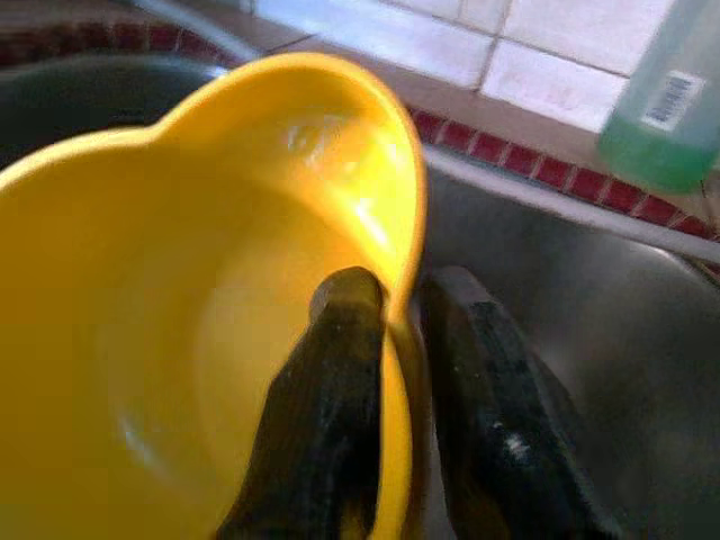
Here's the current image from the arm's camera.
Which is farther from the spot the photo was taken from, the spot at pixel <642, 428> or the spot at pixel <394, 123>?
spot at pixel <642, 428>
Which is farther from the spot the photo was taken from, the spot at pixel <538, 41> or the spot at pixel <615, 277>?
spot at pixel <538, 41>
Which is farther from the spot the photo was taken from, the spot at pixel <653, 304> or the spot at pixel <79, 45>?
spot at pixel <79, 45>
